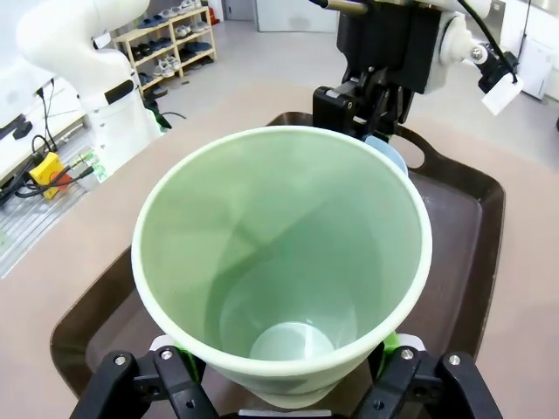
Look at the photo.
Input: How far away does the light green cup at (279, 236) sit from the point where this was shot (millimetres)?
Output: 146 millimetres
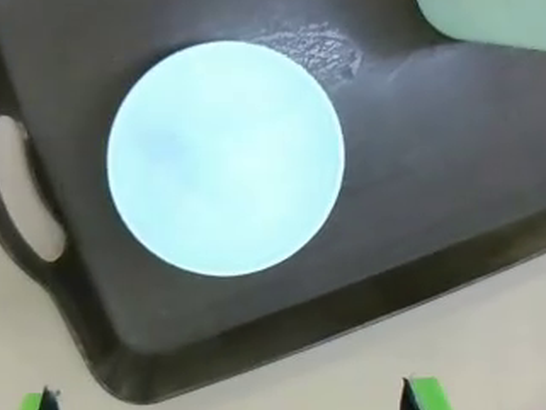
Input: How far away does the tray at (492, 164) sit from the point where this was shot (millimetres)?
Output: 378 millimetres
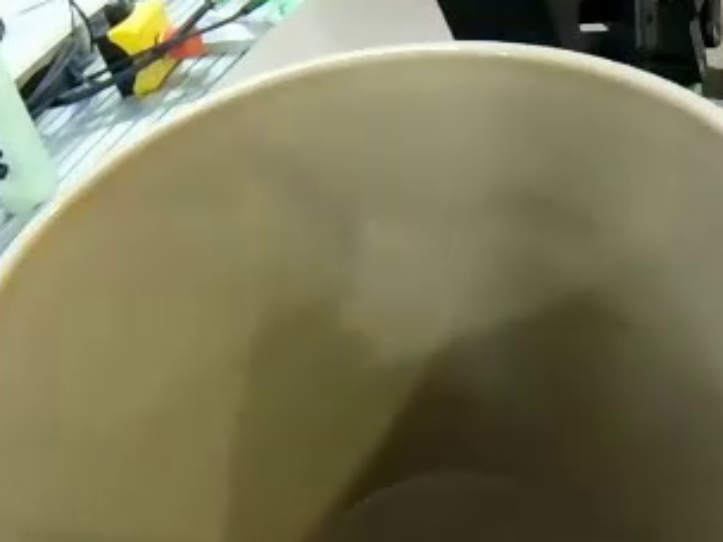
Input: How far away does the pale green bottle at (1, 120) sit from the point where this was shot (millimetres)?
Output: 749 millimetres
